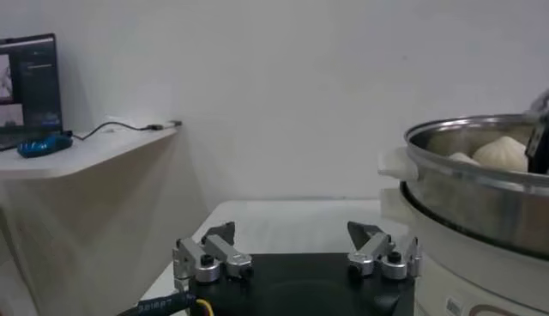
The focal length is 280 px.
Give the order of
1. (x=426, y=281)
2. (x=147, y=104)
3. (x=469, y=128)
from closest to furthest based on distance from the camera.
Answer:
(x=426, y=281) < (x=469, y=128) < (x=147, y=104)

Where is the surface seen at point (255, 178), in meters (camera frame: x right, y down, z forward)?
(-0.057, 0.045, 0.731)

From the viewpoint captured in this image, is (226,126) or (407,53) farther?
(226,126)

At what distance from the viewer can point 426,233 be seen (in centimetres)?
32.0

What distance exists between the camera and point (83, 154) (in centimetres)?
49.0

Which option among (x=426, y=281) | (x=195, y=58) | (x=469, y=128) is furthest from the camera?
(x=195, y=58)

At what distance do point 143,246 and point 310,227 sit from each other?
55.1 centimetres

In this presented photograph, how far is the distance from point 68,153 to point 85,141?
0.11m

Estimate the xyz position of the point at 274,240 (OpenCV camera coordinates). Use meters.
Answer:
(-0.005, 0.157, 0.554)

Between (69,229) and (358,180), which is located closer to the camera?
(358,180)

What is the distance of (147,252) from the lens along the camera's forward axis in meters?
0.85

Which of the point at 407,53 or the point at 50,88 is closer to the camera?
the point at 407,53

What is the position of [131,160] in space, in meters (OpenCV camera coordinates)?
(-0.401, -0.001, 0.772)

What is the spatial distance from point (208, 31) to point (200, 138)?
10.11 inches

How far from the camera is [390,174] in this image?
13.38 inches

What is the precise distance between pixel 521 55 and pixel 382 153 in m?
0.43

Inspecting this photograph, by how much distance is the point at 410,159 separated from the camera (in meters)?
0.34

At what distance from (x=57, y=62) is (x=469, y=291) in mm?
985

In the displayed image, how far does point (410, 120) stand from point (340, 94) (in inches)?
6.47

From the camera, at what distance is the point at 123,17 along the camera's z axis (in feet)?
2.23

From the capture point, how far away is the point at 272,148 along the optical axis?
0.70m

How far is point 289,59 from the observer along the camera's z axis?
2.084 ft

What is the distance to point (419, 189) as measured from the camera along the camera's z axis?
1.067ft
